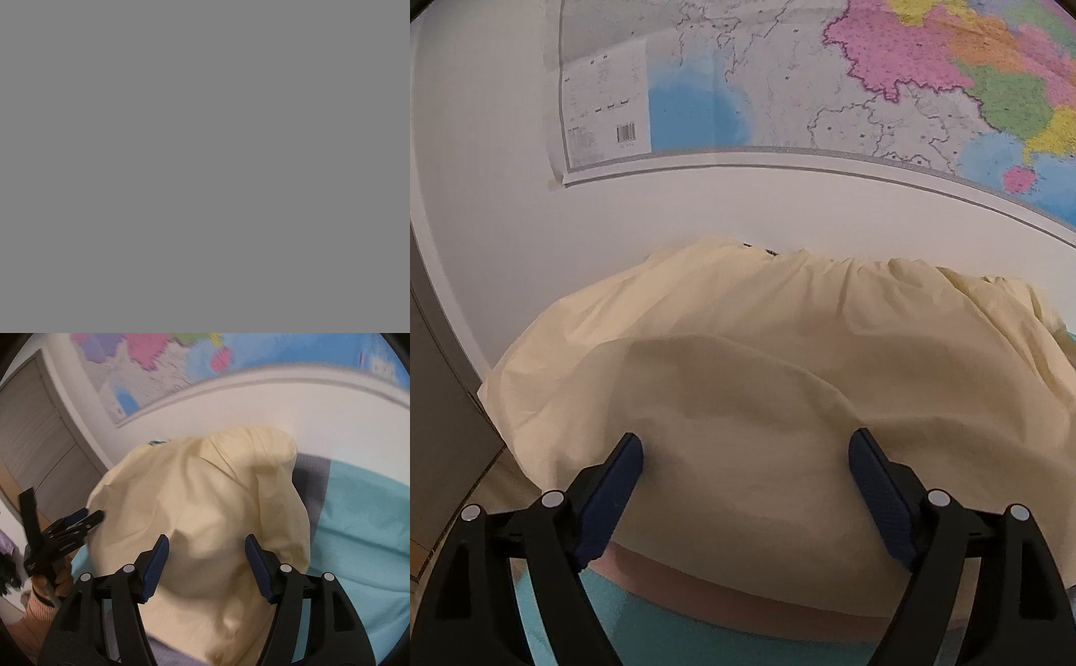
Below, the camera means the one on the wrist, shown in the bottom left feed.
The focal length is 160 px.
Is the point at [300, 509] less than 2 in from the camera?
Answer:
no
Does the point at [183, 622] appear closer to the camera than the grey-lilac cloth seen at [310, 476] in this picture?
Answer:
yes
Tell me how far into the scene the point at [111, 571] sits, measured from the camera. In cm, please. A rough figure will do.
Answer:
Looks like 13 cm.
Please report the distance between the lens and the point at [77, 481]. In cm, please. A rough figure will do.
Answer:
Depth: 96 cm.
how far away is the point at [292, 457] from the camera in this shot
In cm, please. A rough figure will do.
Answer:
Close to 14 cm.
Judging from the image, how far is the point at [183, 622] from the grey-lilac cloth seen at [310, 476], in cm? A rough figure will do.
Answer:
About 18 cm.
